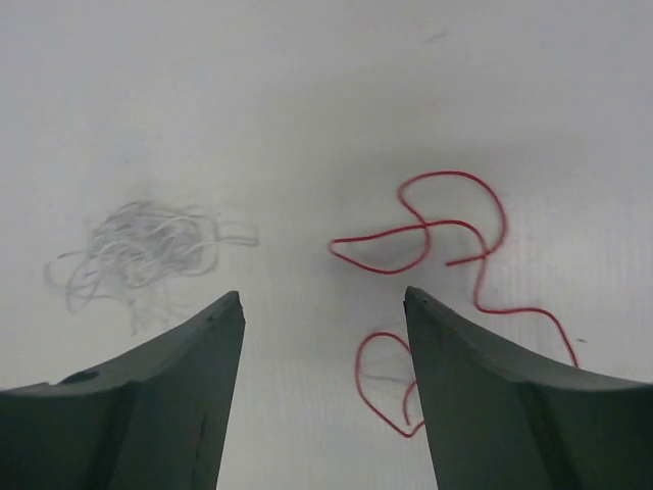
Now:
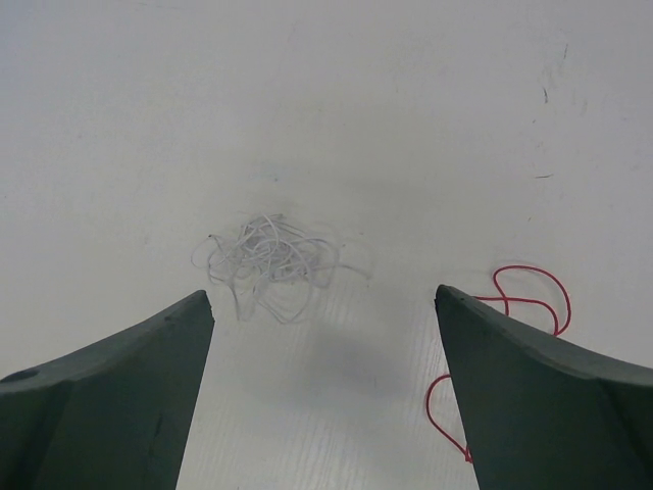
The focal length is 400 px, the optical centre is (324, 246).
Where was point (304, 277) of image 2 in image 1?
[190, 264]
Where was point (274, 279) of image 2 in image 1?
[160, 275]
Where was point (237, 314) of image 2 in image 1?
[135, 325]
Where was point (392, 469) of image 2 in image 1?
[339, 446]
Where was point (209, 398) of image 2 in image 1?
hidden
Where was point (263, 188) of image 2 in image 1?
[116, 176]
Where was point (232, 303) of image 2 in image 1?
[127, 315]
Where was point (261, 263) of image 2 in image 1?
[141, 263]
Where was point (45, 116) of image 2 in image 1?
out of view
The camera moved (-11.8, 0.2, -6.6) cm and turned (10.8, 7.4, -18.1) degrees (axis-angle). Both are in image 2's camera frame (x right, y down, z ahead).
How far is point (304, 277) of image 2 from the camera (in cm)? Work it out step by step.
Same point in image 1: (190, 264)
Lens distortion: small
With the camera's turn undone = (190, 264) rotated by (-10.8, -7.4, 18.1) degrees = (116, 288)
Parallax in x = 116 − 304 = -188 px
Pixels from centre = 116 − 324 = -208 px
Depth = (focal length × move right − pixels from centre × move ahead) ÷ parallax = (400 × (-11.8) − (-208) × (-6.6)) ÷ (-188) = (-4720 − 1372.8) ÷ (-188) = -6092.8 ÷ (-188) = 32.4 cm
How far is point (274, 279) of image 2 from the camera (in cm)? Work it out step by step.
Same point in image 1: (160, 275)
Lens distortion: small
With the camera's turn undone = (160, 275) rotated by (-10.8, -7.4, 18.1) degrees = (79, 290)
Parallax in x = 79 − 274 = -195 px
Pixels from centre = 79 − 324 = -245 px
Depth = (focal length × move right − pixels from centre × move ahead) ÷ parallax = (400 × (-11.8) − (-245) × (-6.6)) ÷ (-195) = (-4720 − 1617) ÷ (-195) = -6337 ÷ (-195) = 32.5 cm
